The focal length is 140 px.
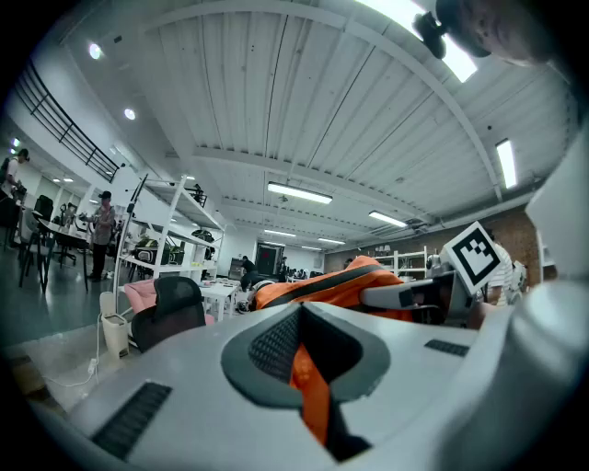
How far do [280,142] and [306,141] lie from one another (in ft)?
1.290

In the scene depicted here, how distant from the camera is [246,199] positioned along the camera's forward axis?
3.762m

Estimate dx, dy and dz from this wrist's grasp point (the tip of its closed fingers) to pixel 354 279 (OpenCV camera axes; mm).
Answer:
(78, 14, 80)

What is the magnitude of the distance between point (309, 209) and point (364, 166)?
2091 millimetres

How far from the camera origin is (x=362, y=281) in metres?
0.187

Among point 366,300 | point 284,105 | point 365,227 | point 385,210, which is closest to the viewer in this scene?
point 366,300

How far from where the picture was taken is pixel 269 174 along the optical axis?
258.6 cm

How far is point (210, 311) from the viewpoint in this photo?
2618mm

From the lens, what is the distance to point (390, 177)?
6.880 ft

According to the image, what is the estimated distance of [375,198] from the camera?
97.83 inches

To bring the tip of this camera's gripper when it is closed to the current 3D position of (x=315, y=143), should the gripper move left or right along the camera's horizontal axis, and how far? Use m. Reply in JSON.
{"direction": "right", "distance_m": 0.261}

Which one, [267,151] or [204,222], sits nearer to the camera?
[267,151]

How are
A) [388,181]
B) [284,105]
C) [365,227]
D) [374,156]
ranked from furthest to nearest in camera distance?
[365,227] > [388,181] > [374,156] > [284,105]

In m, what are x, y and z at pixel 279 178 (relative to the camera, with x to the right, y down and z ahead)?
(-0.346, -1.104, 2.700)

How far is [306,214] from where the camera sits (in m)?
4.255

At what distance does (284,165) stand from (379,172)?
5.327 ft

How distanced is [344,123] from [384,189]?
1653 mm

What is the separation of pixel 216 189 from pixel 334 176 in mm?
2861

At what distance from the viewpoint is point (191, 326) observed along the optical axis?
61.5cm

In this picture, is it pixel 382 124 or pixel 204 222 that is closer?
pixel 382 124

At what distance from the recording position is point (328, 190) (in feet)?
9.461

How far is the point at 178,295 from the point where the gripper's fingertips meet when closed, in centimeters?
81.4

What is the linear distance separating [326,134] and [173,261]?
2.599 metres

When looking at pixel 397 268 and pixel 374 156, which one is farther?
pixel 397 268

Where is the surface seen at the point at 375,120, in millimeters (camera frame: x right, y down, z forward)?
(934, -1334, 1230)

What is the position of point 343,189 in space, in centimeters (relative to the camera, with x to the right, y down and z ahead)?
(84.8, -79.4, 235.9)

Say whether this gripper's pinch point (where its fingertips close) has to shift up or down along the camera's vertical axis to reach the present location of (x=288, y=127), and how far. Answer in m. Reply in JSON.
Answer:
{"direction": "up", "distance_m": 1.443}
